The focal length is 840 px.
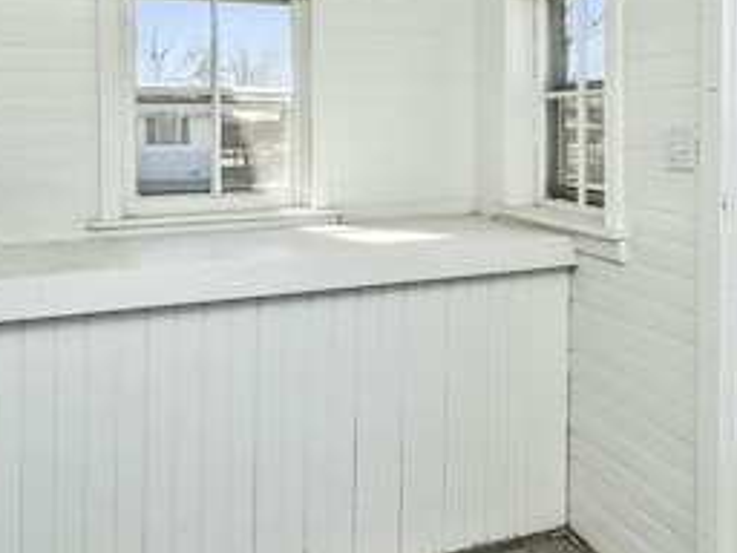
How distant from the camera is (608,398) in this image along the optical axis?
2.73m

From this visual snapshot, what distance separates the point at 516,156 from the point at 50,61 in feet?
5.72

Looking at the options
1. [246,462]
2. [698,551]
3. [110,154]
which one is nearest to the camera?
[698,551]

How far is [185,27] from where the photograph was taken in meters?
3.34

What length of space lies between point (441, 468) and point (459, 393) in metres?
0.25

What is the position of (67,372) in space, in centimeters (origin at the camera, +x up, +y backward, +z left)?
(-25, -254, 80)

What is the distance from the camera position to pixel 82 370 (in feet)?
8.35

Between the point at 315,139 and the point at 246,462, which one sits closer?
the point at 246,462

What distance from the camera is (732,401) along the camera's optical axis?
6.95 feet

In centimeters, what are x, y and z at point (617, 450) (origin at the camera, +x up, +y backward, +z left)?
(-56, -270, -81)

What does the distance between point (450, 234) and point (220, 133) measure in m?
1.07

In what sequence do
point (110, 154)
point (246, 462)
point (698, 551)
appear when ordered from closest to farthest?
point (698, 551) → point (246, 462) → point (110, 154)

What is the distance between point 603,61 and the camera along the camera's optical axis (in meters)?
2.72

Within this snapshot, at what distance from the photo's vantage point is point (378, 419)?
9.26 ft

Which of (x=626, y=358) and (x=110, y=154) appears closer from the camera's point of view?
(x=626, y=358)

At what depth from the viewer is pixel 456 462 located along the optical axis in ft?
9.56

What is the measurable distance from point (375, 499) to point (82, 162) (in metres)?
1.59

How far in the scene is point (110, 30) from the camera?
3162 millimetres

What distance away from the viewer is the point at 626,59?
2.43 meters

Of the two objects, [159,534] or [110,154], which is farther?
[110,154]

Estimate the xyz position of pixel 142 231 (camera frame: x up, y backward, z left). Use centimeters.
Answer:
(18, -329, 80)

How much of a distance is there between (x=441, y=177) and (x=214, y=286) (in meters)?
1.35

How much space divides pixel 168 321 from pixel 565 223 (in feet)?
4.31
